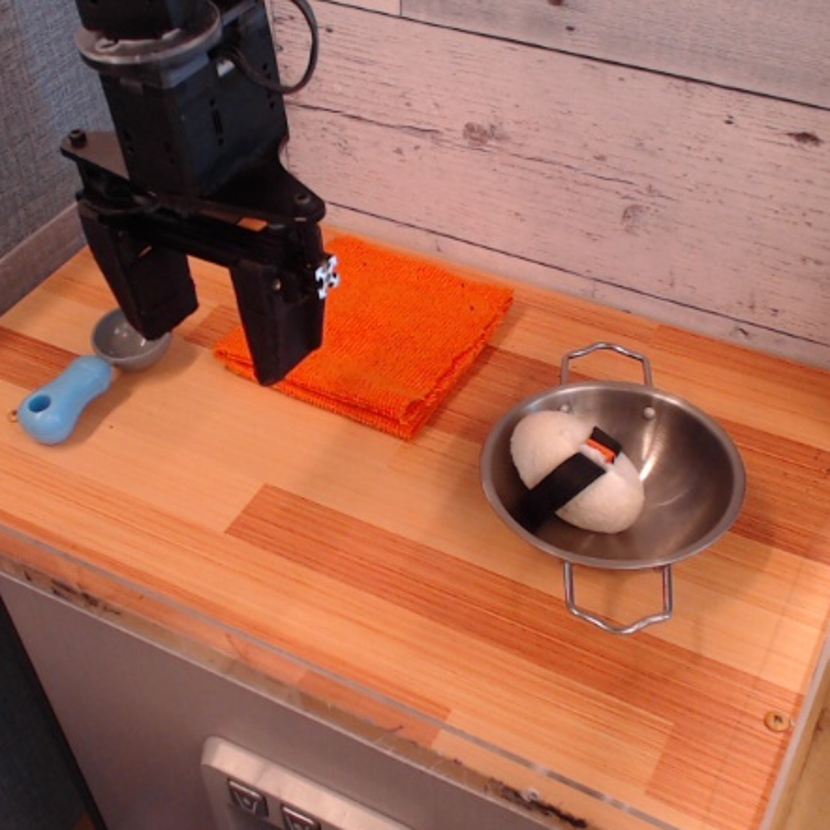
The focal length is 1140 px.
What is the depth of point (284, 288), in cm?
34.1
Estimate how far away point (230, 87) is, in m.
0.332
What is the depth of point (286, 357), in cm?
35.8
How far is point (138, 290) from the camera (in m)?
0.384
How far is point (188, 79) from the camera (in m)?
0.317
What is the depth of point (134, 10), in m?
0.303
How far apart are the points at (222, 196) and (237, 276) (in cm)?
2.4
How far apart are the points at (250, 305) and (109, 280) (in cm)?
6.7
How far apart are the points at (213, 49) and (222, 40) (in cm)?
0.4
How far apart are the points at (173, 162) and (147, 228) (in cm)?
4.4
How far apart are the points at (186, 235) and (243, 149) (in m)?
0.034
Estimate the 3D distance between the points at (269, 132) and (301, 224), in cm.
4.6
